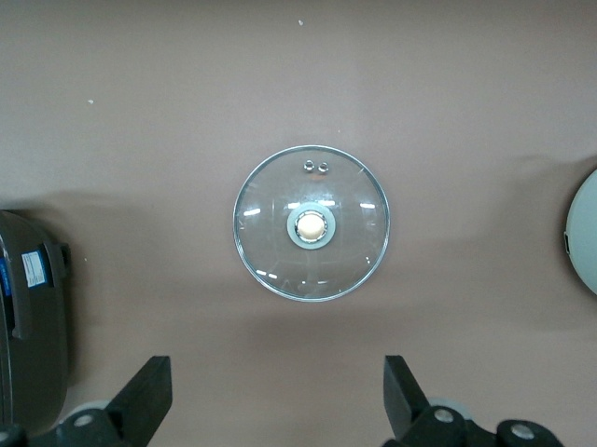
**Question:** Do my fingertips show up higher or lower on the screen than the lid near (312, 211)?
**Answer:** The fingertips are lower in the image.

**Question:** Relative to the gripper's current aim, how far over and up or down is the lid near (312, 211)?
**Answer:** Relative to where the gripper currently aims, the lid near (312, 211) lies 2.5 centimetres right and 5.4 centimetres up.

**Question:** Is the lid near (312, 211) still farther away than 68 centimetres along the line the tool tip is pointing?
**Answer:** no

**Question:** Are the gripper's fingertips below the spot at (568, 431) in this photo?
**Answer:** No.

